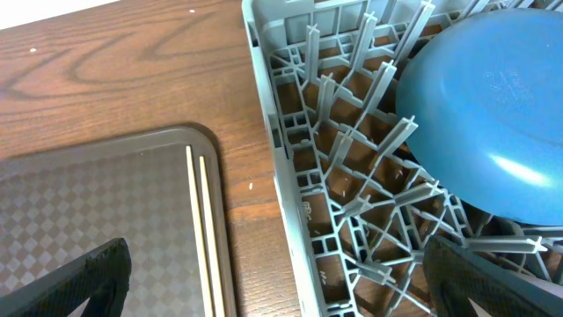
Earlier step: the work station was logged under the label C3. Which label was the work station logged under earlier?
The work station was logged under the label C3.
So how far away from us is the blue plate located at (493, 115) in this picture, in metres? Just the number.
0.210
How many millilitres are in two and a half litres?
There are 2500 millilitres in two and a half litres.
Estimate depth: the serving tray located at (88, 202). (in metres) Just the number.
0.319
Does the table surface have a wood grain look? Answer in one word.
Yes
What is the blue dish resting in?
The blue dish is resting in a grey dish rack.
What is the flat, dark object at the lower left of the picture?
A dark grey tray
